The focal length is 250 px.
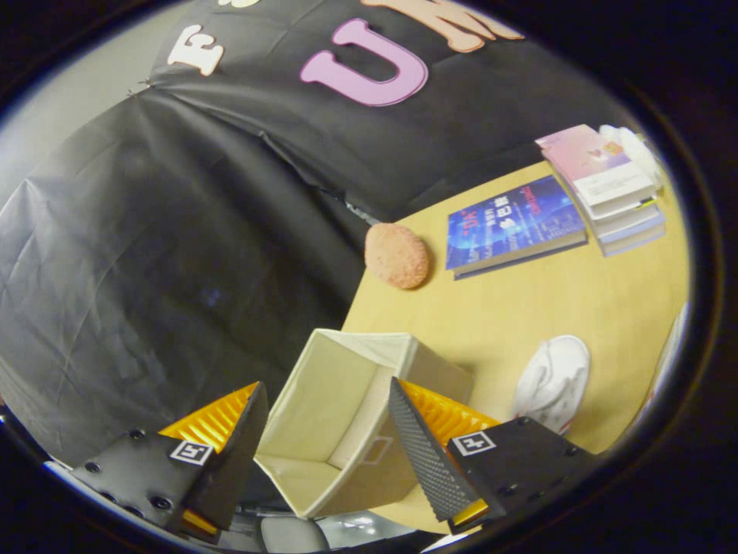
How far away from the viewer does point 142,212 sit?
49.5 cm

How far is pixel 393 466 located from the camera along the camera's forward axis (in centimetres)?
19.3

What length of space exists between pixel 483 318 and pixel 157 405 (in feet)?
2.715

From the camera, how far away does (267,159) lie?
28.84 inches

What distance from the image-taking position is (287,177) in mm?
770

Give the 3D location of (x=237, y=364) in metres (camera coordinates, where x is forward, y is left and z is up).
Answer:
(0.602, 0.363, -0.285)

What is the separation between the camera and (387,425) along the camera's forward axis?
19.1 cm

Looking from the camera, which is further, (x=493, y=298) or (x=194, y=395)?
(x=194, y=395)

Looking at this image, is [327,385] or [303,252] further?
[303,252]

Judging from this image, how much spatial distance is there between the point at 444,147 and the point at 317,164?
427 mm

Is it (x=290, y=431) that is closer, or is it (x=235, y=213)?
(x=290, y=431)

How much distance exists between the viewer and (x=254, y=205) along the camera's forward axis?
73.5 centimetres

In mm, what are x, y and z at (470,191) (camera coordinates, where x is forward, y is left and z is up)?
(608, -282, 262)

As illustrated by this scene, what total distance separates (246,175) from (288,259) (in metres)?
0.373

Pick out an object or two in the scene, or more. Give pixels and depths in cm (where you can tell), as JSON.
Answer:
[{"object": "blue book", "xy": [513, 225], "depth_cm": 38.2}, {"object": "storage box", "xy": [340, 419], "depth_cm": 39.7}, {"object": "light wooden table", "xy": [521, 300], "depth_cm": 33.5}, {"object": "white shoe", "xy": [551, 381]}]

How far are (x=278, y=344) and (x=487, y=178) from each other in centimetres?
86.0

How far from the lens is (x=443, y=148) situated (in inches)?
24.85

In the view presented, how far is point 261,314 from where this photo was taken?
676 millimetres
